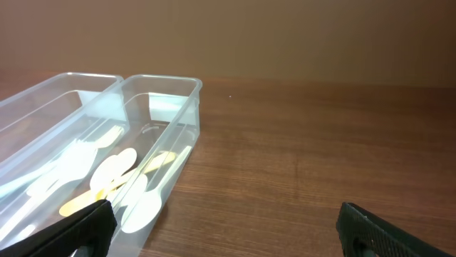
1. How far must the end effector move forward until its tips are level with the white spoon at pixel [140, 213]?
130 millimeters
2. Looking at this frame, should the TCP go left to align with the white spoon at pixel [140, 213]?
yes
